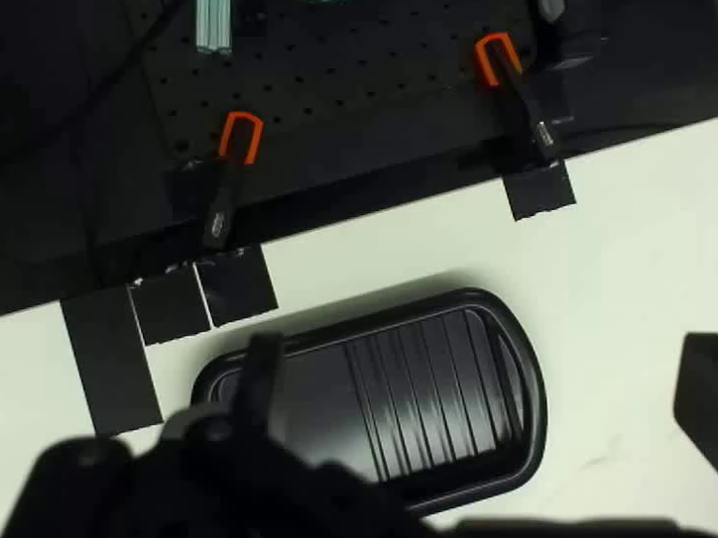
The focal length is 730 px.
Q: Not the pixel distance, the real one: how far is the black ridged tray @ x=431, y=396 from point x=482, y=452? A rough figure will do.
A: 59 mm
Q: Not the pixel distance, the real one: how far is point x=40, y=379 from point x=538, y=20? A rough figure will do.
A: 499 mm
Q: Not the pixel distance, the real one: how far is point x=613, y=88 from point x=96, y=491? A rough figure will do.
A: 639 mm
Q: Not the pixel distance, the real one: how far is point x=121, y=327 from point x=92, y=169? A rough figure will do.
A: 141 mm
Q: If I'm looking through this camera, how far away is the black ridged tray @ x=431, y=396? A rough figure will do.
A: 551 mm
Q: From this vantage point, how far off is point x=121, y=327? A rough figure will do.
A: 537 mm
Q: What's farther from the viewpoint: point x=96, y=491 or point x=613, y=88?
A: point x=613, y=88
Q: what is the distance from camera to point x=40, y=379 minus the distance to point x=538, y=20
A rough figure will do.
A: -97 mm
